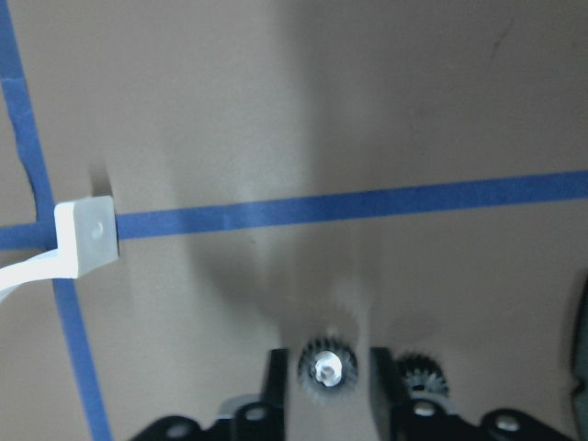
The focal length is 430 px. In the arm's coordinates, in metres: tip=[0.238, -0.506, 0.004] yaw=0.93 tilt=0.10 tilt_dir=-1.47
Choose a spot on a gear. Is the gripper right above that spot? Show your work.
Gear: at (327, 365)
Where the gripper would land: (329, 361)
Gap right in the picture ≈ -0.001 m
Gap up in the picture ≈ -0.002 m
Picture right, in the arm's axes = (cos(yaw), sin(yaw)) = (cos(0.93), sin(0.93)) = (0.598, 0.802)
Picture up, in the arm's axes = (-sin(yaw), cos(yaw)) = (-0.802, 0.598)
Move = gap right × picture right + gap up × picture up = -0.001 × (0.598, 0.802) + (-0.002) × (-0.802, 0.598) = (0.001, -0.002) m
Target = tip + move = (0.238, -0.506) + (0.001, -0.002) = (0.239, -0.508) m
Distance to move = √(0.001² + (-0.002)²) = 0.002 m
Lined up (within 0.02 m)? 0.002 < 0.02, so yes
